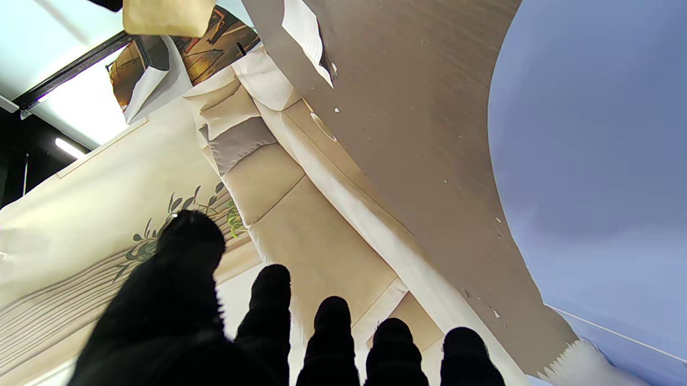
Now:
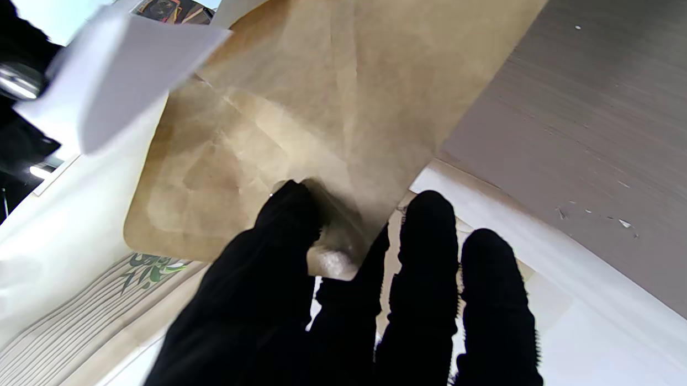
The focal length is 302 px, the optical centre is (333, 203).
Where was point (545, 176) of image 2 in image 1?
[452, 261]
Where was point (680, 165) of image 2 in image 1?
[505, 283]
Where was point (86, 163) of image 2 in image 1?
[110, 156]
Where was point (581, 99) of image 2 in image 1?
[455, 221]
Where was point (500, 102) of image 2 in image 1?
[420, 201]
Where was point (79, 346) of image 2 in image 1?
[69, 320]
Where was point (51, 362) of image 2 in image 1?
[42, 329]
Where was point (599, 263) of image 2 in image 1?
[491, 336]
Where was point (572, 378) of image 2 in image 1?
out of view
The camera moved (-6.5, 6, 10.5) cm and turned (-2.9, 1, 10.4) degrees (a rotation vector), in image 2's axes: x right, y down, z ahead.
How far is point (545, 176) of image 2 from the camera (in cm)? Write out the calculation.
Match in image 1: (452, 261)
Lens distortion: small
Without the rotation = (452, 261) rotated by (2.9, -1, -10.4) degrees = (452, 223)
Disparity in x = 452 - 545 = -93 px
Pixels from centre = 452 - 333 = 119 px
Depth = (focal length * move right - pixels from centre * move ahead) / disparity = (302 * (-6.5) - 119 * 10.5) / (-93) = (-1963 - 1249.5) / (-93) = -3212.5 / (-93) = 34.5 cm
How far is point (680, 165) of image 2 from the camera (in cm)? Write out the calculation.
Match in image 1: (505, 283)
Lens distortion: too large to triangulate
Depth by eye ≈ 21.0 cm
